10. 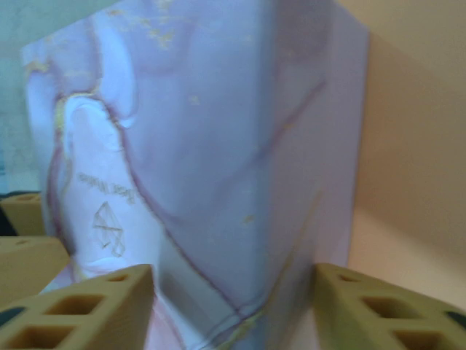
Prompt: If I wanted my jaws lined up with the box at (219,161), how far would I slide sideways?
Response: 0.4 centimetres to the left, approximately.

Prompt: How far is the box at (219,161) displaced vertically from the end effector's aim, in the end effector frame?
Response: Just 4.0 centimetres up.

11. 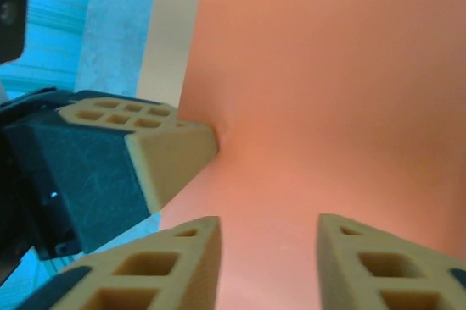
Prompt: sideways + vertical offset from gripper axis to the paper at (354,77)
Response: Needs 3.3 centimetres to the right and 2.4 centimetres up to point at the paper at (354,77).

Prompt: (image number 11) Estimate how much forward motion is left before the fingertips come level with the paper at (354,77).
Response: About 5.7 centimetres.

